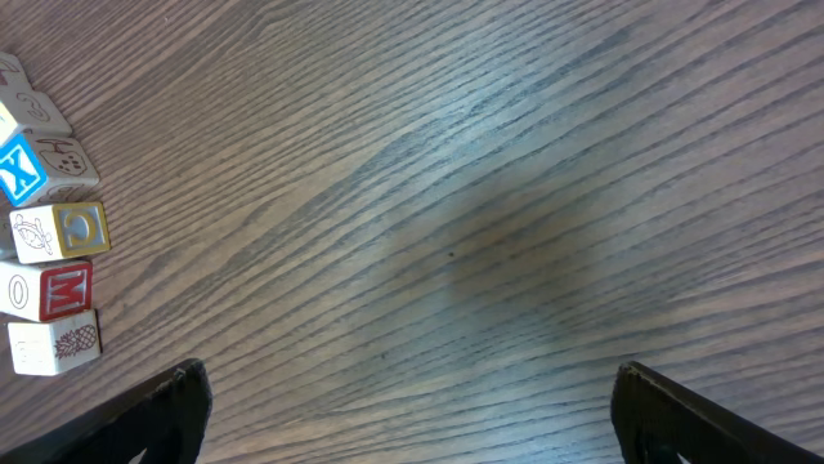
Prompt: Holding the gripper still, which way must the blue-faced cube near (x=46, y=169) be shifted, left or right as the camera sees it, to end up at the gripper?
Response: right

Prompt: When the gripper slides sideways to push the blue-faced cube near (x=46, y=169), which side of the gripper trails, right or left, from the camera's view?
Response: right

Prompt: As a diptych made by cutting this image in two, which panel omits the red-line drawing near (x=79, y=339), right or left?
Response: right

